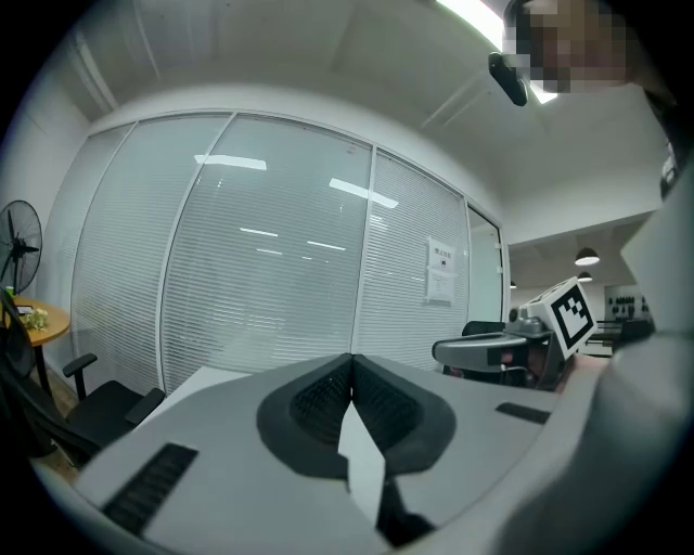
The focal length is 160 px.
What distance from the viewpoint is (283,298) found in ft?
2.577

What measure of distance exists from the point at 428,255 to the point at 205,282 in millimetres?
1387

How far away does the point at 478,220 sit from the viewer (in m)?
1.548

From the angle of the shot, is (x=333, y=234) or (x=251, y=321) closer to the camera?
(x=251, y=321)

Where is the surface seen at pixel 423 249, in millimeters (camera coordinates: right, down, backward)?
(543, -190, -1109)

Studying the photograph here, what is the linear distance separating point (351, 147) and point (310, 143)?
0.985 feet

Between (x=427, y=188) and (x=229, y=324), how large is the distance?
1693 mm

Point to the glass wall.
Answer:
[271, 271]

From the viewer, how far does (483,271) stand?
4.855ft

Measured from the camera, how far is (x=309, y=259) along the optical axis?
845 millimetres

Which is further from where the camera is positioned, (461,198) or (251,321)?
(461,198)

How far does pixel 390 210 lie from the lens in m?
1.049

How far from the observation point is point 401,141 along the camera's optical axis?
1.186 metres

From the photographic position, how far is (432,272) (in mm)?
1110

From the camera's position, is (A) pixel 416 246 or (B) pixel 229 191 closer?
(B) pixel 229 191

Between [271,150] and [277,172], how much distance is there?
0.192 meters

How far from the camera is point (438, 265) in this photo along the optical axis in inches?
44.91

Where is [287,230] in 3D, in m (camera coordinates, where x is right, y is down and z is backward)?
(-0.317, -0.243, -0.819)
